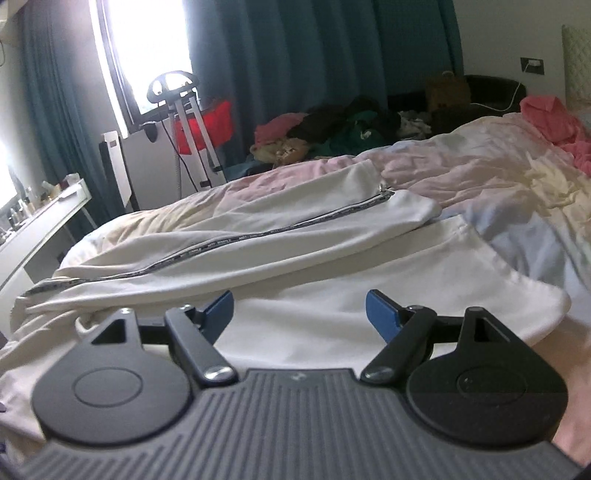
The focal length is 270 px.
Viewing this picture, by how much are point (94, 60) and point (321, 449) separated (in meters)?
2.194

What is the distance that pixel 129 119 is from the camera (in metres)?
1.545

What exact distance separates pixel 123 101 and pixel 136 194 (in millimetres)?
689

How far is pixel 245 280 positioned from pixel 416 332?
331 millimetres

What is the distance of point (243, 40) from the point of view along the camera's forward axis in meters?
1.251

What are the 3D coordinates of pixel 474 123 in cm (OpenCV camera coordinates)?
(51.9, -32.5, 65.5)

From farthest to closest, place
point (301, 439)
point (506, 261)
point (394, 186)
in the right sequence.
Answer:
point (394, 186)
point (506, 261)
point (301, 439)

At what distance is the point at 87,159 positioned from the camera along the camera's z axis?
1.453 metres

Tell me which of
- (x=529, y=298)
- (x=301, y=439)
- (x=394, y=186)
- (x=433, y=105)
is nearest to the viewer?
(x=301, y=439)

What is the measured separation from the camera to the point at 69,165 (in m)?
1.422

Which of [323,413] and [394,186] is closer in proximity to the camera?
[323,413]

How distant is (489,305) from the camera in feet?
0.804

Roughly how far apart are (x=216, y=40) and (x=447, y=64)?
1.431 metres

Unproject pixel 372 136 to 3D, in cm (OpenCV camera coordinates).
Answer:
(31.5, -42.5, 113.6)

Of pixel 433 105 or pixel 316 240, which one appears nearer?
pixel 316 240

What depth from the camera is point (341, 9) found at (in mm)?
1176

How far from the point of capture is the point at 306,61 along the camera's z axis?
135.3 cm

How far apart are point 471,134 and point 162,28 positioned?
181.6 centimetres

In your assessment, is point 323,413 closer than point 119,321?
Yes

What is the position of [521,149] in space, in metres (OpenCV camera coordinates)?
(0.571, -0.216, 0.517)

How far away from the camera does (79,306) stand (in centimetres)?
38.5

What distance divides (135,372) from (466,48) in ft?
6.702

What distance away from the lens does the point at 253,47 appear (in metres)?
1.271
